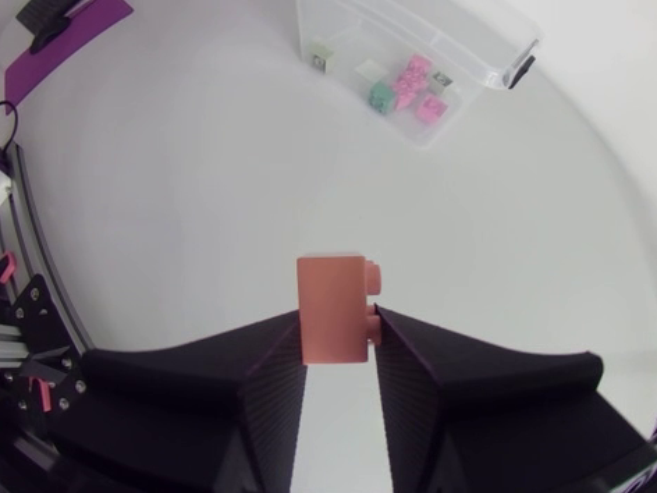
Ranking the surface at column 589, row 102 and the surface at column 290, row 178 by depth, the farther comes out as the surface at column 589, row 102.
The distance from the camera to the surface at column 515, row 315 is 338 millimeters.
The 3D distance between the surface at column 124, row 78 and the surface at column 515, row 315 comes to 664 millimeters.
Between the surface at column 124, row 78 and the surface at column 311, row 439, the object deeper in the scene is the surface at column 124, row 78.
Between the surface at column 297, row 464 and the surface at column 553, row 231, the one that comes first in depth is the surface at column 297, row 464.
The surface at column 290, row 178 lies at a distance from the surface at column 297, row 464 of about 317 millimeters.
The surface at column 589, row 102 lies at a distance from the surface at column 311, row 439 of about 766 millimeters.
